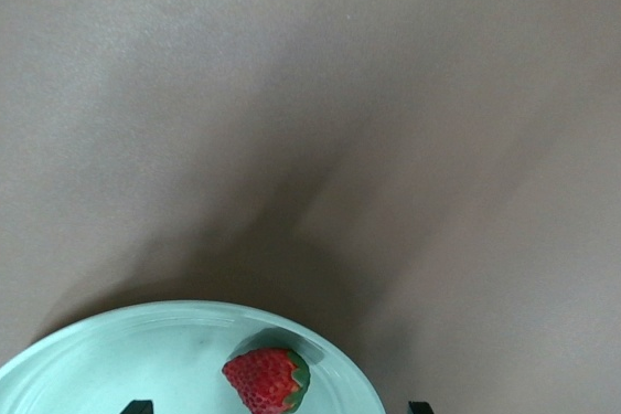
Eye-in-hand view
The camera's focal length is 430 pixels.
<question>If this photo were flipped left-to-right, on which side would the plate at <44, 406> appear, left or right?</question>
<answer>right</answer>
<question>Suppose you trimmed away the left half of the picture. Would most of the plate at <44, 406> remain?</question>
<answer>no</answer>
